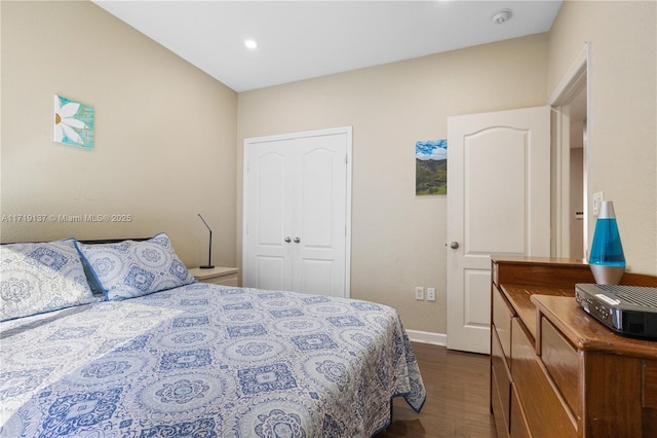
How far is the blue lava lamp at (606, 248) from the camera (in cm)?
105.0
